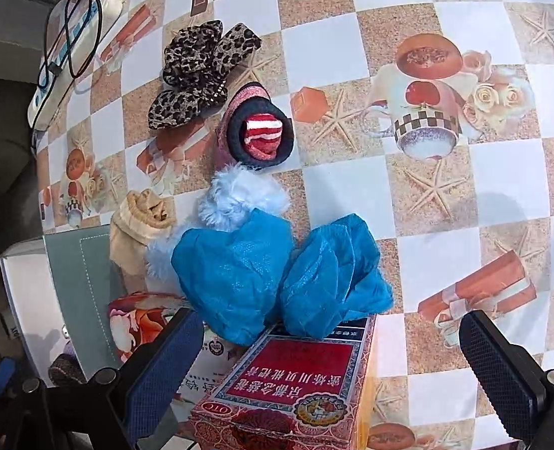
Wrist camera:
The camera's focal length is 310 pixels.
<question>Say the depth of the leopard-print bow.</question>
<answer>9.0 inches</answer>
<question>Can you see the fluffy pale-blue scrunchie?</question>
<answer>yes</answer>
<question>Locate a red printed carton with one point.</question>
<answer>(292, 421)</answer>
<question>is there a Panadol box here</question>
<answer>no</answer>
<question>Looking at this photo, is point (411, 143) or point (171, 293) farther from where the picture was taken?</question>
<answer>point (171, 293)</answer>
